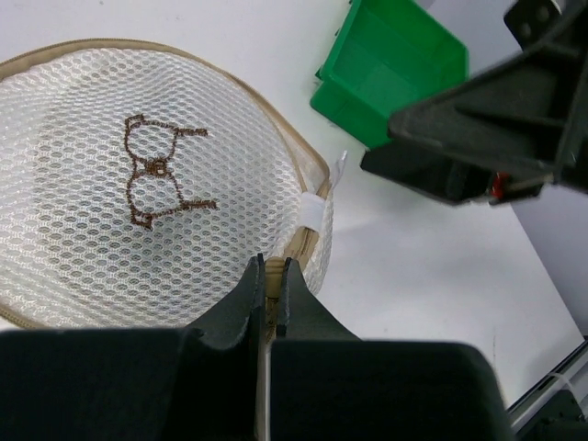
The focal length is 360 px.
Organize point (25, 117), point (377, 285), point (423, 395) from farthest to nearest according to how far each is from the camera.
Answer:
point (377, 285), point (25, 117), point (423, 395)

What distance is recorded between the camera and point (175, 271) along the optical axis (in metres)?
0.153

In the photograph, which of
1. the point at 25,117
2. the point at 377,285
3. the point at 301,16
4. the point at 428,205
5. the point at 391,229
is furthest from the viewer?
the point at 301,16

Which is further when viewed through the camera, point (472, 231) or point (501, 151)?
point (472, 231)

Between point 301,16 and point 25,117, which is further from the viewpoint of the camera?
point 301,16

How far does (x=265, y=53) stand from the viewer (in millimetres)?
478

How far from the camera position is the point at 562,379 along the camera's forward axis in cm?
49.2

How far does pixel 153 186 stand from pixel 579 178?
0.237 meters

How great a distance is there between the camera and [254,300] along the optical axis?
9.7 cm

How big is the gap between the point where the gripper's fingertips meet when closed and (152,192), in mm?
64

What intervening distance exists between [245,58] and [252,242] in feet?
1.202

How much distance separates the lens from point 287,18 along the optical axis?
1.758 feet

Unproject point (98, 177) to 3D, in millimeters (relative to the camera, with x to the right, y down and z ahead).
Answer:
(-83, -19, 154)

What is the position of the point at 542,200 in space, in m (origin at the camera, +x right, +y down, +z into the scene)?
(0.444, -0.039, 0.632)

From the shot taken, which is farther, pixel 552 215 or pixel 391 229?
pixel 552 215

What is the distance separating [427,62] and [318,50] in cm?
28.8

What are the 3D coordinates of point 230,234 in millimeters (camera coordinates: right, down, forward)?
(-28, 5, 162)

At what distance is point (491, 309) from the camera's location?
487 millimetres

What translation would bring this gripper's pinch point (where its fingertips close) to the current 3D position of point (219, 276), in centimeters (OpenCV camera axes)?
(-2.6, 0.5, 0.6)

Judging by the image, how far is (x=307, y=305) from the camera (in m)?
0.094

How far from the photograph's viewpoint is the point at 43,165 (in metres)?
0.152

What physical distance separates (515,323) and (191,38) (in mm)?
571

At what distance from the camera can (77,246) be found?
146mm

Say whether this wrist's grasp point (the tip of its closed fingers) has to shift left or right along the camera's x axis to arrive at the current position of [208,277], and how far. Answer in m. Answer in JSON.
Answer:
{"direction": "left", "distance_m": 0.031}

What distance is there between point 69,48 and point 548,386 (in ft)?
2.017

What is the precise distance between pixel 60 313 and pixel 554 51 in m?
0.251

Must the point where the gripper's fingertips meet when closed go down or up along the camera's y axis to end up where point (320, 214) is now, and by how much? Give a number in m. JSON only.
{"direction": "up", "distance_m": 0.022}
